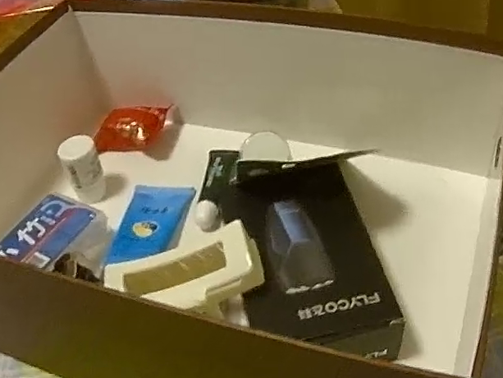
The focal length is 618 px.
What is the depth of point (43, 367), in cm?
35.6
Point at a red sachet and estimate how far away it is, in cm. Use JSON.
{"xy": [131, 125], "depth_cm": 47.4}
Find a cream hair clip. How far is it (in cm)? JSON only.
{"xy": [187, 275], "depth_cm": 33.4}
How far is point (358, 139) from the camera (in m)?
0.451
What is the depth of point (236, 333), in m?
0.229
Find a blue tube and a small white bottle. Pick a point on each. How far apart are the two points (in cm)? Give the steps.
Blue tube: pixel (154, 222), depth ≈ 42.3 cm
Small white bottle: pixel (82, 164), depth ≈ 42.6 cm
Gap across the image ≈ 6.7 cm
Depth gap = 42.6 − 42.3 = 0.3 cm
Straight-line distance = √(gap across the image² + depth gap²) = √(6.7² + 0.3²) = 6.7 cm
